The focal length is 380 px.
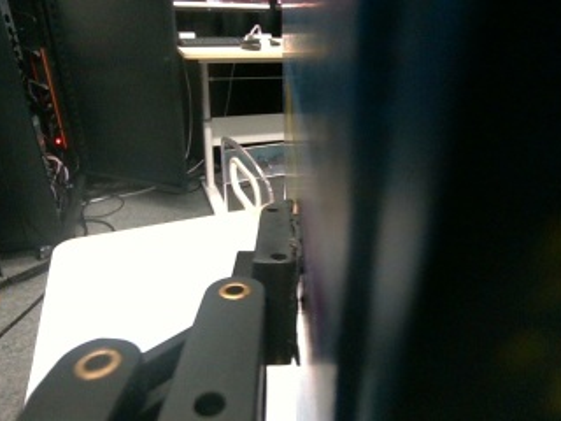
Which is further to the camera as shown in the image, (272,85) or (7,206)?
(272,85)

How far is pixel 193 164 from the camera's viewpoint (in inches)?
80.63

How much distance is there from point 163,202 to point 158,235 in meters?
1.487

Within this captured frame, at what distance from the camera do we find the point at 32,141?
1291 mm

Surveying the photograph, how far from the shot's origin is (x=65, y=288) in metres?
0.404

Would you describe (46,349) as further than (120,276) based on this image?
No

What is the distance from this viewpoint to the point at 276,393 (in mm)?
301

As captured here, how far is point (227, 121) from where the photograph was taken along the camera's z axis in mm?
1920

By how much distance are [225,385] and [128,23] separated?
1.740 m

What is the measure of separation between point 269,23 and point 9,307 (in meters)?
1.586

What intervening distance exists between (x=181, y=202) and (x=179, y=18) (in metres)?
0.854

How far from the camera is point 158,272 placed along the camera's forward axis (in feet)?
1.406

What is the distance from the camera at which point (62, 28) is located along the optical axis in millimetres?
1602

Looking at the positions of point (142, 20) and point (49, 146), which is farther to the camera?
point (49, 146)

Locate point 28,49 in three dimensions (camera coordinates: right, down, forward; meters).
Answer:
(-1.061, -0.676, 1.591)

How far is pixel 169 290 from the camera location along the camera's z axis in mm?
405

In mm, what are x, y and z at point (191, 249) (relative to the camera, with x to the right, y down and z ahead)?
(-110, 49, 470)
